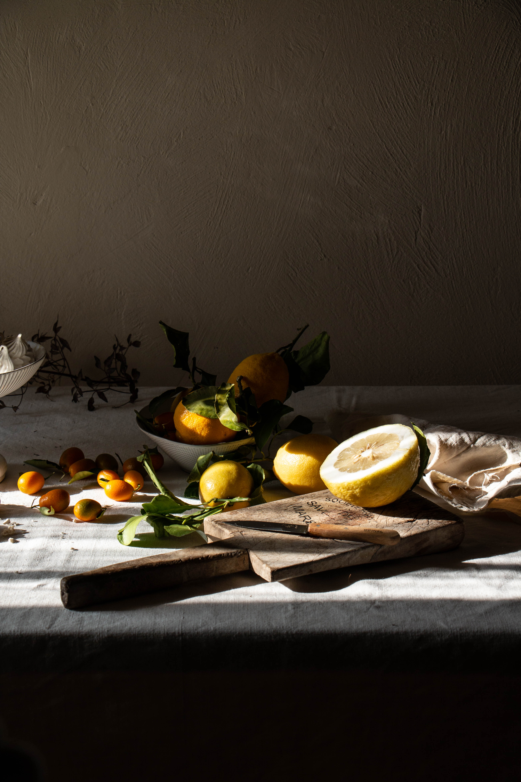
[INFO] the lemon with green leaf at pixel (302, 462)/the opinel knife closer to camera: opinel knife
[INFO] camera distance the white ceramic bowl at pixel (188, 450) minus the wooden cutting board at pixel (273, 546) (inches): 7.5
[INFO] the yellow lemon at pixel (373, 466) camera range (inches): 31.9
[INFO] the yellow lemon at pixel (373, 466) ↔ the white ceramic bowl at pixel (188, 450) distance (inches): 9.9
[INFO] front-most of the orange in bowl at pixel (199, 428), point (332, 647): point (332, 647)
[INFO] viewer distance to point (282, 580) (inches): 29.8
